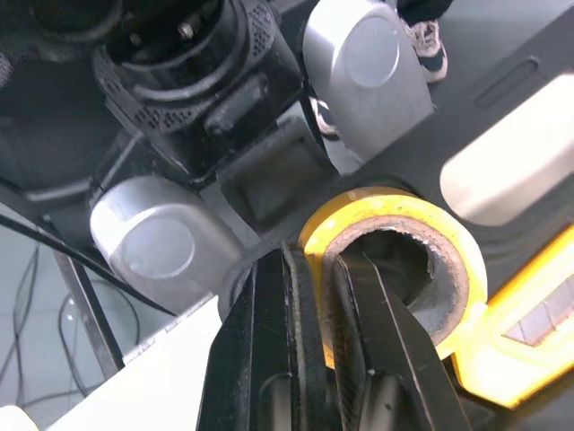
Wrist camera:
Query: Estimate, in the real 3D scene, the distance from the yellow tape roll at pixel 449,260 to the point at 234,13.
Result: It's about 20.9 cm.
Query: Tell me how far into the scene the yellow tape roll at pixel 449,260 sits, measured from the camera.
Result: 9.0 cm.
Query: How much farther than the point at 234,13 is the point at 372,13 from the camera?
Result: The gap is 6.2 cm.
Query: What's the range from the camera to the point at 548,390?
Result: The point at 548,390 sits about 9.8 cm away.
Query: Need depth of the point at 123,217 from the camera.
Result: It's roughly 25.8 cm from the lens.
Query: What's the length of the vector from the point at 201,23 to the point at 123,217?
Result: About 14.3 cm.
